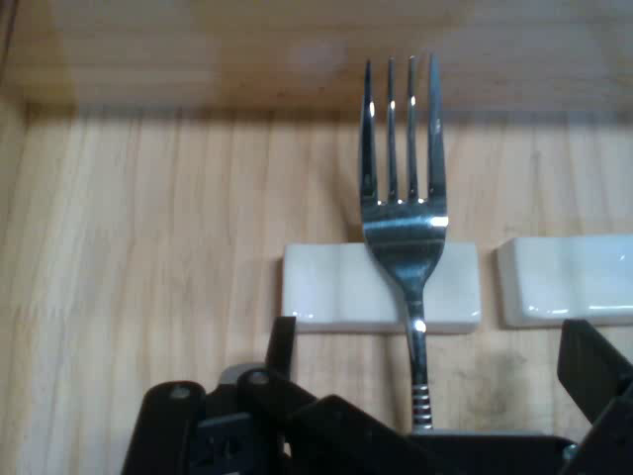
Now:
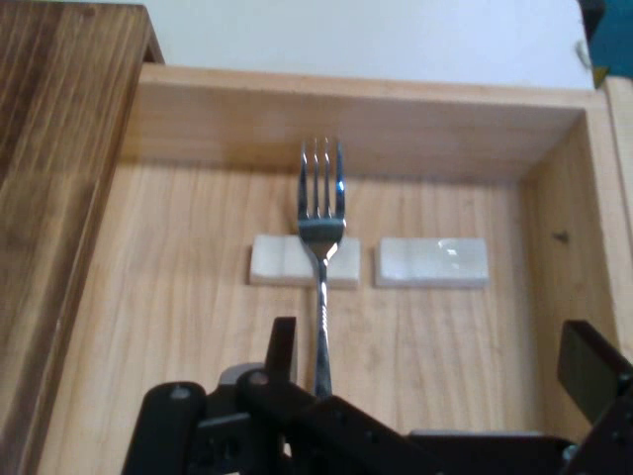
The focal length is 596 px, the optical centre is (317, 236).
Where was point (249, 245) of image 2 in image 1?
[277, 260]
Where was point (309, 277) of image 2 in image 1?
[389, 322]
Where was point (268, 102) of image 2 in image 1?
out of view
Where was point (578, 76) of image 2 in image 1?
out of view
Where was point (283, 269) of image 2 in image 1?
[341, 307]
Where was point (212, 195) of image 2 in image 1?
[205, 168]
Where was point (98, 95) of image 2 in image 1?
out of view
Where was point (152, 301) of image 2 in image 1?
[114, 369]
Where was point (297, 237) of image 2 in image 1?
[362, 248]
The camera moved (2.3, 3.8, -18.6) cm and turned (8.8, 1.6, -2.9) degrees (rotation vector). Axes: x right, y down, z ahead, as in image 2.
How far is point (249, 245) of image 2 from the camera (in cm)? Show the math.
Same point in image 1: (277, 260)
Lens distortion: small
Corrected for the turn = (277, 260) rotated by (-8.8, -1.6, 2.9) degrees = (256, 351)
Disparity in y = 351 - 245 = 106 px
Pixels from centre = 351 - 236 = 115 px
Depth = (focal length · move down - pixels from centre · move ahead) / disparity = (596 · 3.8 - 115 · (-18.6)) / 106 = (2264.8 - (-2139)) / 106 = 4403.8 / 106 = 41.5 cm
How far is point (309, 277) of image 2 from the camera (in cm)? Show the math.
Same point in image 1: (389, 322)
Lens distortion: small
Corrected for the turn = (389, 322) rotated by (-8.8, -1.6, 2.9) degrees = (367, 421)
Disparity in y = 421 - 277 = 144 px
Pixels from centre = 421 - 236 = 185 px
Depth = (focal length · move down - pixels from centre · move ahead) / disparity = (596 · 3.8 - 185 · (-18.6)) / 144 = (2264.8 - (-3441)) / 144 = 5705.8 / 144 = 39.6 cm
